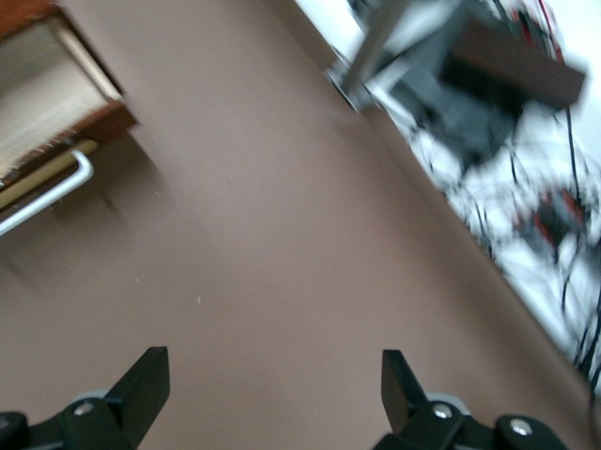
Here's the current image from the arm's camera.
Q1. Which lies at the greater depth: the handle at [47, 201] or pixel [321, 228]?
A1. pixel [321, 228]

Q2. What is the depth value of pixel [279, 359]? Use millimeters. Leave out the unit.
A2. 599

Q3. How far into the scene is pixel [381, 132], counting from the camera? Use millimeters. Leave out the unit.
A3. 671

Q4. For this image, determine the depth of pixel [245, 237]. Use millimeters. Leave out the unit.
A4. 614

Q5. How much distance separates the camera from pixel [478, 202]? Use millimeters. Leave out the unit.
A5. 585

Q6. What is the depth value of pixel [516, 229]? Use millimeters. Leave out the unit.
A6. 585

